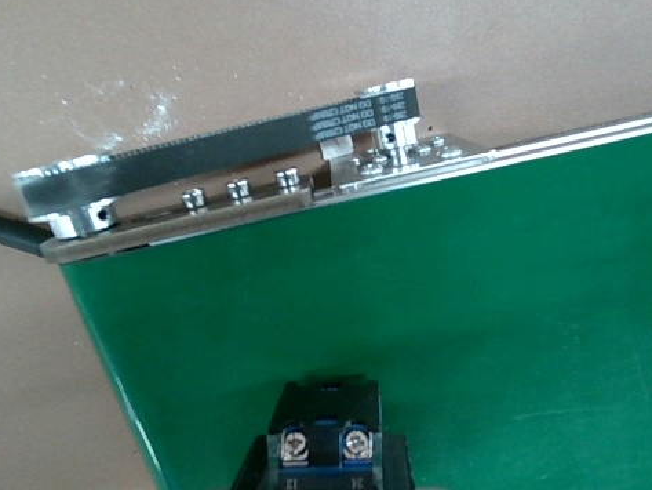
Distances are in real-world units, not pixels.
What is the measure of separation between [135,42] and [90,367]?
0.14 meters

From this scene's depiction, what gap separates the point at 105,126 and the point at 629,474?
23.8 cm

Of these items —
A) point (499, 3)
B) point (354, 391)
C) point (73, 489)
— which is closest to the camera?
point (354, 391)

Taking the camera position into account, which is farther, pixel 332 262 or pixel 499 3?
pixel 499 3

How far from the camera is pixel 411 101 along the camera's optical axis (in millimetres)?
181

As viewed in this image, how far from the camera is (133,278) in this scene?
163 mm

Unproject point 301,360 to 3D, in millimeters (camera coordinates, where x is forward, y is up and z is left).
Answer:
(172, -37, 8)

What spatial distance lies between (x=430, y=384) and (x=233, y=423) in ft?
0.22

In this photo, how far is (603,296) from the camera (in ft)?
0.55

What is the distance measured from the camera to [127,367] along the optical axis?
173 millimetres

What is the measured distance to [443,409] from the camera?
0.18 m

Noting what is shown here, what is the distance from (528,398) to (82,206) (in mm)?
154

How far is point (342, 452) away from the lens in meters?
0.13

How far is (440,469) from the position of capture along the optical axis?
18.5 centimetres

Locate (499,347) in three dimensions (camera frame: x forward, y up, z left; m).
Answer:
(0.171, -0.034, -0.057)

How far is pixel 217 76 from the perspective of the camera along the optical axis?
8.27 inches

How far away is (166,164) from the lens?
0.16 m

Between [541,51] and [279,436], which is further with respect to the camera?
[541,51]

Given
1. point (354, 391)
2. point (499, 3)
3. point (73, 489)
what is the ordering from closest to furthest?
point (354, 391) → point (499, 3) → point (73, 489)

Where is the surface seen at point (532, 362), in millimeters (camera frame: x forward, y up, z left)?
(173, -39, -69)

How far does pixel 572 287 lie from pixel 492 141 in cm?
7.9

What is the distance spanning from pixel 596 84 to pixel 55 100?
21.4 centimetres
